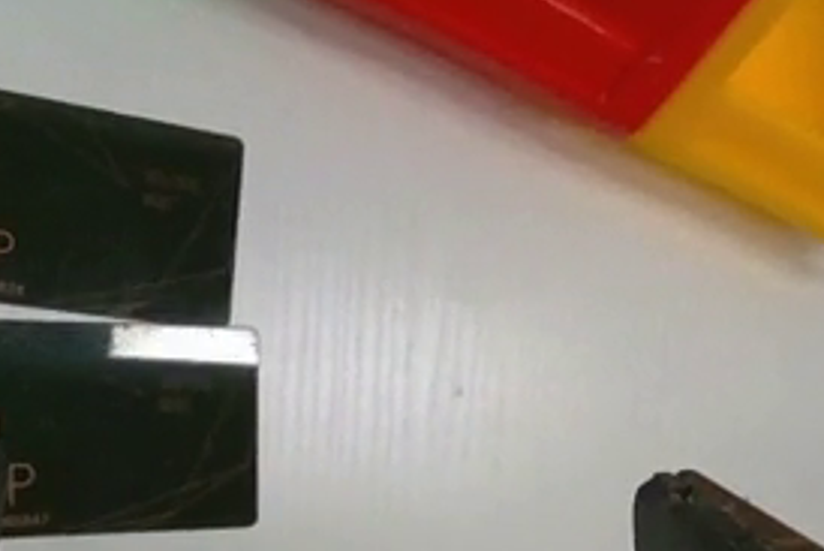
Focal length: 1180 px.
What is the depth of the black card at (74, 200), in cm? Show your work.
Real span: about 5.2 cm
Edges: (61, 309), (85, 109)
Span in pixels = sqrt((85 - 61)^2 + (309 - 109)^2) = 201 px
Distance from the camera = focal length * real span / span in pixels = 1180 * 5.2 / 201 = 30.5 cm
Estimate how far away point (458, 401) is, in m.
0.350
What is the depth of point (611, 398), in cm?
37.7
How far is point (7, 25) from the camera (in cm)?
29.7
